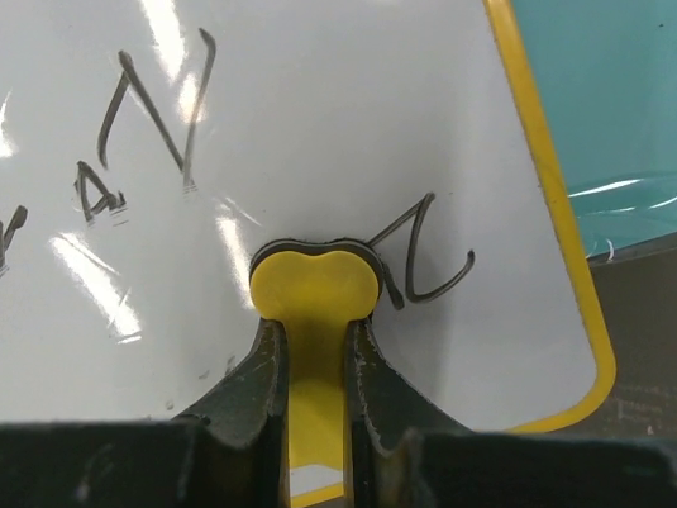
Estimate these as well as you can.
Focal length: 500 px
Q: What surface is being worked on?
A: It is a shiny whiteboard with dark marker writing on it.
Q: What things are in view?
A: There is a yellow-edged whiteboard with marker writing, a yellow eraser, dark gripper fingers and a shiny teal item.
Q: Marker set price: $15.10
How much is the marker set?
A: The marker set costs $15.10.
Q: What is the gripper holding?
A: a yellow eraser
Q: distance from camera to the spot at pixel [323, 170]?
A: 138 millimeters.
